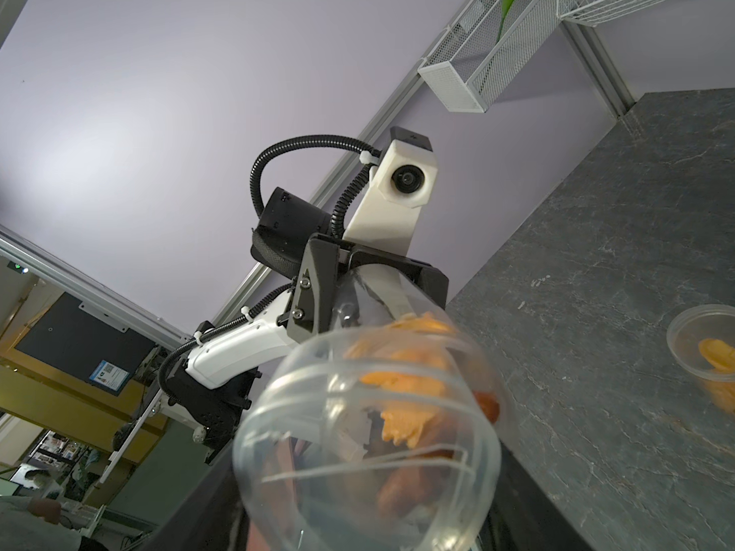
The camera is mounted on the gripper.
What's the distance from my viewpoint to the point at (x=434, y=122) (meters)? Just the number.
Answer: 0.675
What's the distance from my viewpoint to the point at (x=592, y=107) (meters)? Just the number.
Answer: 0.722
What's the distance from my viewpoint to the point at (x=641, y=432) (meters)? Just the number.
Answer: 0.409
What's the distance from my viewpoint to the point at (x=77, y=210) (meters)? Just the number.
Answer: 0.618
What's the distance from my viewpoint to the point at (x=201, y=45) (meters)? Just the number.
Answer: 0.563
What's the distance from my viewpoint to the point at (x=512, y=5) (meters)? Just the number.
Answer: 0.585
